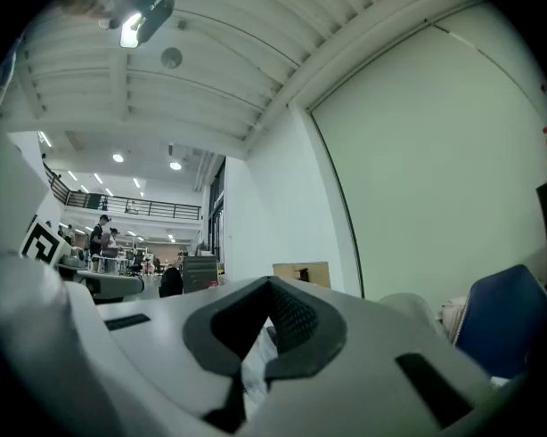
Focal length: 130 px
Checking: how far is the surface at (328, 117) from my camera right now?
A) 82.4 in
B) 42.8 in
B
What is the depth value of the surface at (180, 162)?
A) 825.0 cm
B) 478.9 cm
B
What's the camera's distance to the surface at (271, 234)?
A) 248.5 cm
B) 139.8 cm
B
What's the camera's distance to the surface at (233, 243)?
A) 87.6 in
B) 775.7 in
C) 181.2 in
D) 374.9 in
A
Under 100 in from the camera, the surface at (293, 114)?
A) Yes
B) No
A
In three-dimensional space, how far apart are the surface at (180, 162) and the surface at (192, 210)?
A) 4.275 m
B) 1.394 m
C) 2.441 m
C
